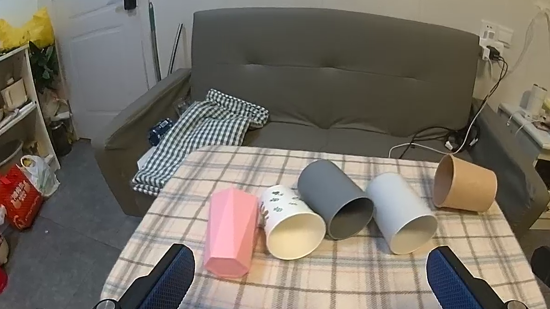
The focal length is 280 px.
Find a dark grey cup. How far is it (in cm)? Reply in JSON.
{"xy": [334, 199], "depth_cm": 34.2}
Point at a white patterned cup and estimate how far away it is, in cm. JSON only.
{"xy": [290, 222], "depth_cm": 32.6}
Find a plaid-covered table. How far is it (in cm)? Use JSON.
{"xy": [320, 294], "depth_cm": 29.9}
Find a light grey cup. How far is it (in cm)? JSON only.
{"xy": [401, 213], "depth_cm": 32.7}
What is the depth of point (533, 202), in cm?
59.5
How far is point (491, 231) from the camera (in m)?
0.385
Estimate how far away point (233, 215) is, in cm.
31.5
